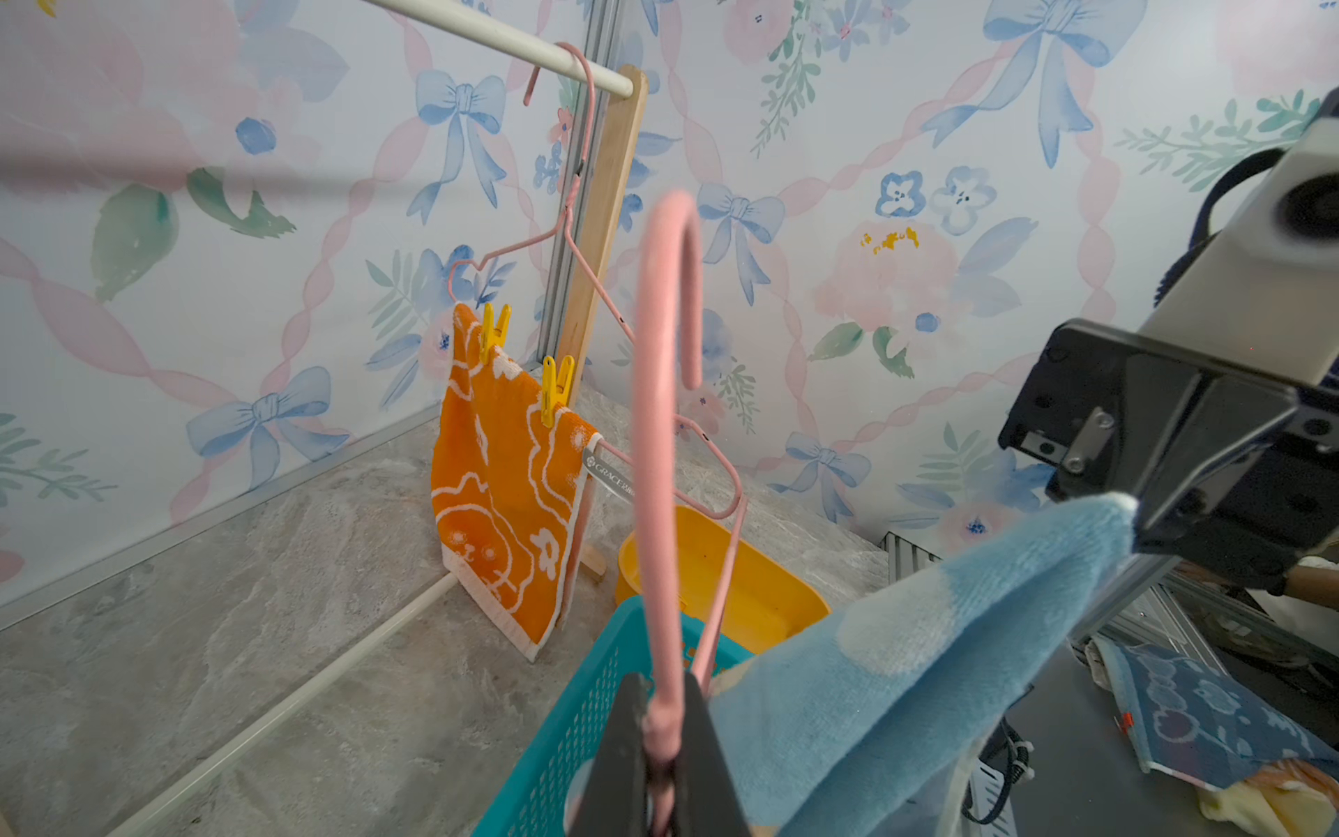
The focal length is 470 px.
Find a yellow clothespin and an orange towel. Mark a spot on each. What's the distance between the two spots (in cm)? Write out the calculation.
Yellow clothespin: at (555, 388), depth ~ 38.2 cm
Orange towel: at (509, 480), depth ~ 44.4 cm
Difference across the image ~ 9.7 cm
Depth difference = 44.4 - 38.2 = 6.2 cm
Straight-line distance = sqrt(difference across the image**2 + depth difference**2) = sqrt(9.7**2 + 6.2**2) = 11.5 cm
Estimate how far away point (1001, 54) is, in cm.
55.0
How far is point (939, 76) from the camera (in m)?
0.579
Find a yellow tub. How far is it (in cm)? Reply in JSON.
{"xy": [774, 605], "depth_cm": 59.3}
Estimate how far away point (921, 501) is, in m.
0.790
